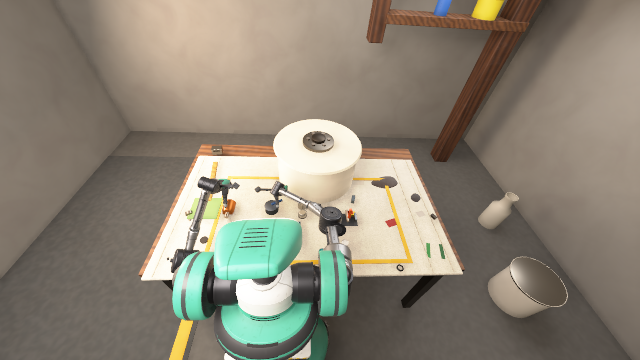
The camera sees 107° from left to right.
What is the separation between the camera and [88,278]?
180.4 centimetres

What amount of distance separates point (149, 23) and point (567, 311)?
434.1 cm

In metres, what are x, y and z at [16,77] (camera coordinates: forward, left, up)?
(1.846, 2.340, 0.790)

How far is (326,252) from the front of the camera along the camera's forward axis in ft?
2.50

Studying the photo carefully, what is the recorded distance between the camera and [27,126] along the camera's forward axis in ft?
6.31

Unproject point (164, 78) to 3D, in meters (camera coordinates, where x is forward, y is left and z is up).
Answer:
(2.628, 1.707, 1.114)

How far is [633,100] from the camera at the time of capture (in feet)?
5.47

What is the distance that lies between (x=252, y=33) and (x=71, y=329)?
272.6 centimetres

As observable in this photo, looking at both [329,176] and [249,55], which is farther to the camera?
[249,55]

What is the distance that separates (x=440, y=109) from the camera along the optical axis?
3.05 m

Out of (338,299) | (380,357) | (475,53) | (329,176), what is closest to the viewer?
(338,299)

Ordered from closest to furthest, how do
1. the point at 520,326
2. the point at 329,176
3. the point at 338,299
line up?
1. the point at 338,299
2. the point at 329,176
3. the point at 520,326

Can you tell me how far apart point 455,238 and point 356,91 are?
1.90 meters

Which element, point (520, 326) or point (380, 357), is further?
point (520, 326)

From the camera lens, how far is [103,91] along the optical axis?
265.1 cm

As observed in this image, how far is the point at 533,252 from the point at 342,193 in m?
2.04

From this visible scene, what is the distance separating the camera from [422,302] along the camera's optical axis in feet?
6.03

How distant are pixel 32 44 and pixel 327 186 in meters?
2.71

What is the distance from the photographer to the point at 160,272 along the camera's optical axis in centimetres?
112.5

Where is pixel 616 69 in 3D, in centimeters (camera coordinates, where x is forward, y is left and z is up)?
(176.0, -218.0, 81.2)

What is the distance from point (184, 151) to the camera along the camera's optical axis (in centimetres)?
287.1

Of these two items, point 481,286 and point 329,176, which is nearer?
point 329,176

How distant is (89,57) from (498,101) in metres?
4.49
